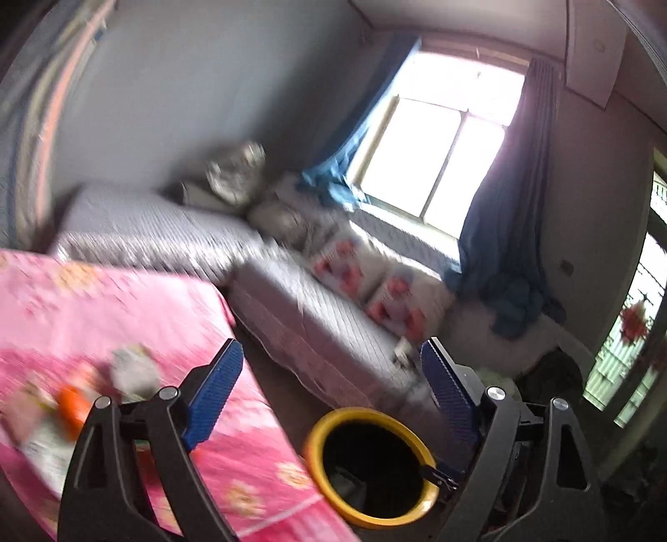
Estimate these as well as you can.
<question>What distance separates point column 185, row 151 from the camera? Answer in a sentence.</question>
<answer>It's 155.9cm away.</answer>
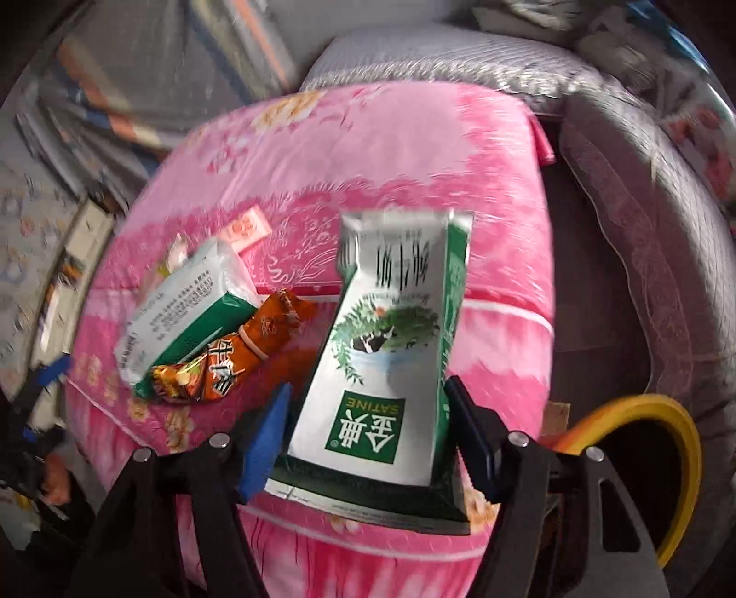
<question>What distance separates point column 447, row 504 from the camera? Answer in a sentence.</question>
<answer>It's 7.5cm away.</answer>
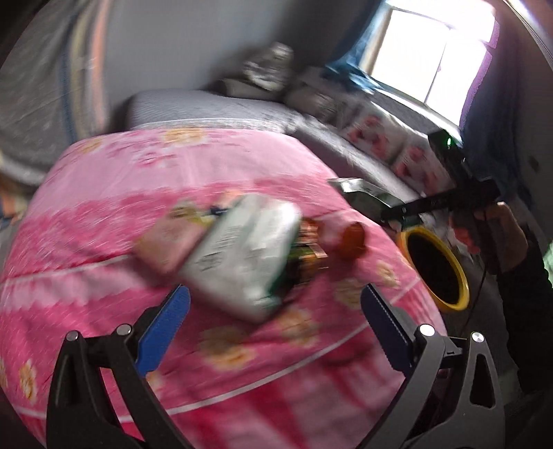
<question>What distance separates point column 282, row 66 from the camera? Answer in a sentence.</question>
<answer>It's 159.0cm away.</answer>
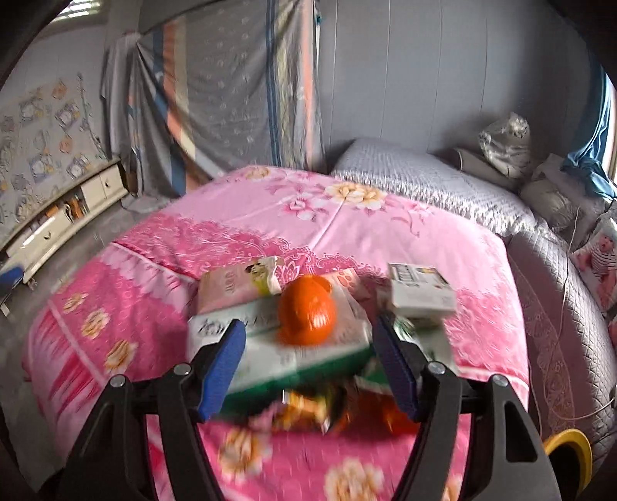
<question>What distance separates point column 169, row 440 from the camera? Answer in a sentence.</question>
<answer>It's 4.0cm away.</answer>
